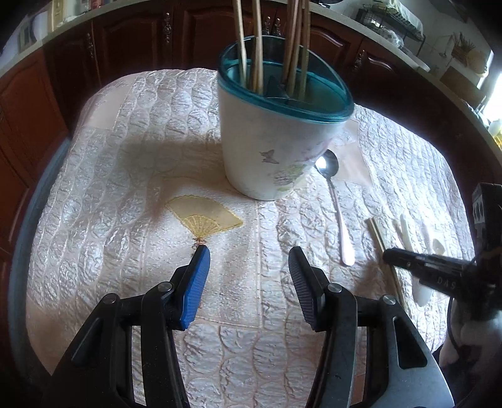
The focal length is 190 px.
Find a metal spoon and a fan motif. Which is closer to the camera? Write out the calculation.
Metal spoon: at (337, 204), depth: about 22.0 cm
Fan motif: at (204, 217), depth: about 18.1 cm
Depths: 18.1 < 22.0
Answer: fan motif
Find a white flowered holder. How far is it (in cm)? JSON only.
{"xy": [276, 151], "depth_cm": 13.7}
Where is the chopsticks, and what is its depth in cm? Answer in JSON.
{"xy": [378, 234], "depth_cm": 20.8}
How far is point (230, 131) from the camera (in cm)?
14.4
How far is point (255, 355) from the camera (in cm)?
12.1
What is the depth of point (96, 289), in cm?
12.0
